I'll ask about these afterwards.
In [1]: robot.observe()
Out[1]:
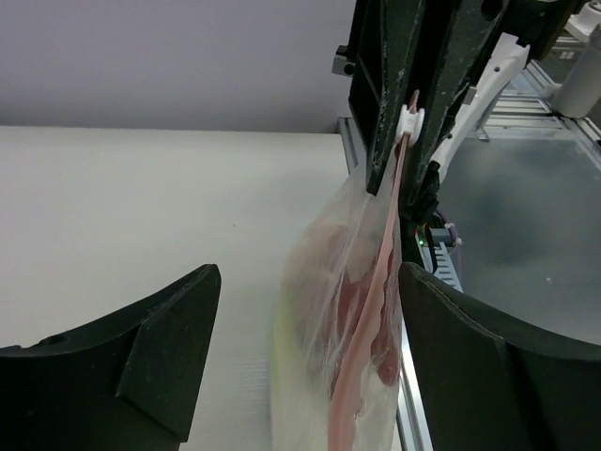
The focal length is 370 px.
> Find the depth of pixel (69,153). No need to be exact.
Approx. 25 in
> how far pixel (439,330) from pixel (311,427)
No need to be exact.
Approx. 14 in
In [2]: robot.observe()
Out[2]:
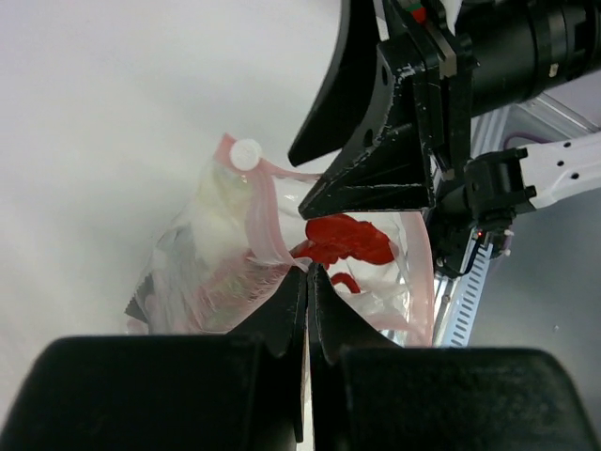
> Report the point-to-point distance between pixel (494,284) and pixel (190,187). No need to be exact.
Approx. 18 in
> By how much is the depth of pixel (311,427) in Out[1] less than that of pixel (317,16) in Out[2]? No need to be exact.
8 in
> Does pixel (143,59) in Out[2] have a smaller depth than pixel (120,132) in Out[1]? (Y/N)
Y
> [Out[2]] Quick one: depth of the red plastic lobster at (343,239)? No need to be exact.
Approx. 9 in
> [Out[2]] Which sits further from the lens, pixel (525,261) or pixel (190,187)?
Pixel (525,261)
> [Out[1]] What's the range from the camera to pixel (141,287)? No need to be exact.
Approx. 19 in
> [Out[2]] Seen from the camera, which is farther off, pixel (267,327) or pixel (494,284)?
Pixel (494,284)
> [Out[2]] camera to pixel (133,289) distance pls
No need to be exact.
Approx. 16 in
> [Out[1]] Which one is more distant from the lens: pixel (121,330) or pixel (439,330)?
Pixel (439,330)
